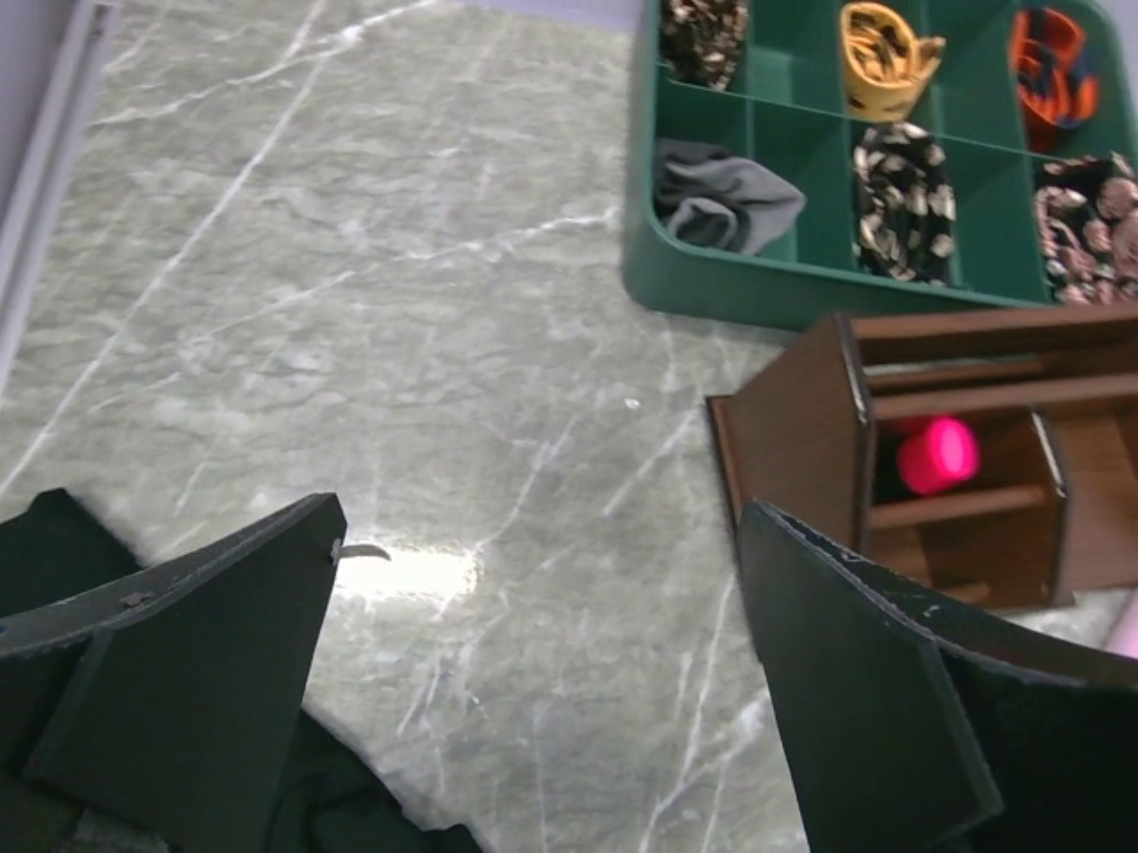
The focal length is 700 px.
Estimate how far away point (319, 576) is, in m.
0.136
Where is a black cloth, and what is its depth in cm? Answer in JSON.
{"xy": [902, 191], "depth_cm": 41.5}
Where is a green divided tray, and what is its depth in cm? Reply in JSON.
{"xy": [779, 116], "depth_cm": 40.4}
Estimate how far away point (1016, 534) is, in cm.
32.1
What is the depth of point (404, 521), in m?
0.361
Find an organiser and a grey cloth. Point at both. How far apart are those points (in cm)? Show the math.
Organiser: pixel (1064, 496), depth ≈ 30.0 cm
Grey cloth: pixel (717, 199), depth ≈ 35.8 cm
Gap across the image ≈ 20.3 cm
Depth gap = 35.8 - 30.0 = 5.8 cm
Straight-line distance = sqrt(gap across the image^2 + depth gap^2) = sqrt(20.3^2 + 5.8^2) = 21.1 cm
